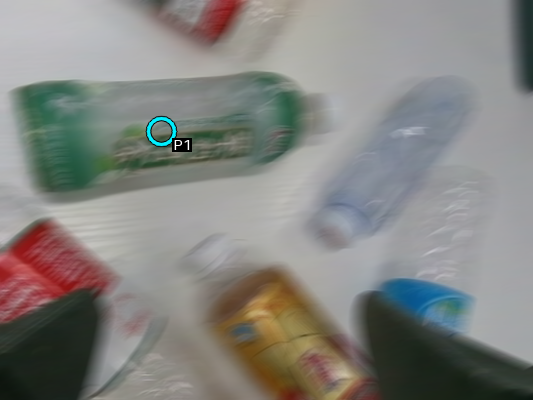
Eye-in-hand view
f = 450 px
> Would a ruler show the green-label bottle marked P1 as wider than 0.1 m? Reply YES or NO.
NO
